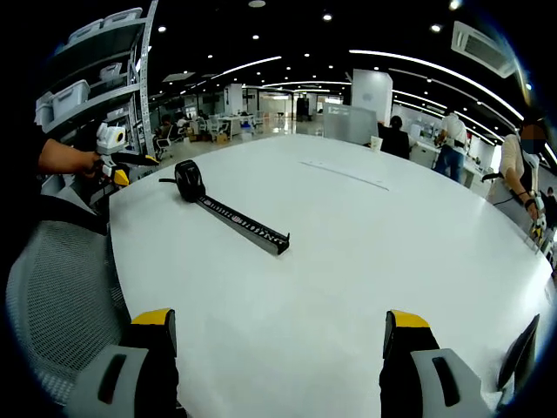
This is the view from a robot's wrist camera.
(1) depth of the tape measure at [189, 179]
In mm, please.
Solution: approx. 349 millimeters
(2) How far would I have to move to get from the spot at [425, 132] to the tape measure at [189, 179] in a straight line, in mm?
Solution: approx. 5225 millimeters
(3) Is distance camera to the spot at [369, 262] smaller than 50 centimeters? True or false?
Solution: true
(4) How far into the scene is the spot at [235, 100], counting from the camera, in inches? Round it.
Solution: approx. 197 inches
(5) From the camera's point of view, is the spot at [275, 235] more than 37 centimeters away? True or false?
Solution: false
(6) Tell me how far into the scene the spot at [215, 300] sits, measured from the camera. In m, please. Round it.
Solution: approx. 0.18 meters
